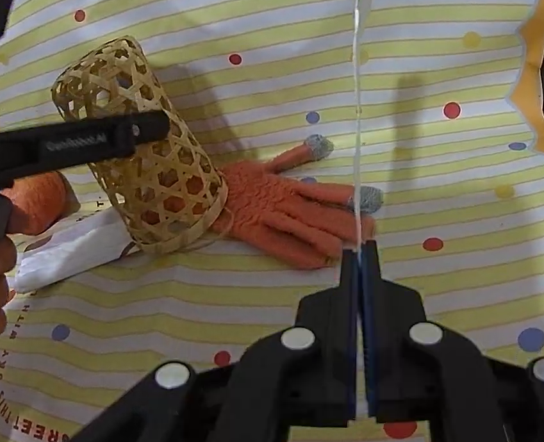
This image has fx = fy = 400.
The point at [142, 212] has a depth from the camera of 26 centimetres.
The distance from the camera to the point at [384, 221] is 26 centimetres.
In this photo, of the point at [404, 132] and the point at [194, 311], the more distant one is the point at [404, 132].
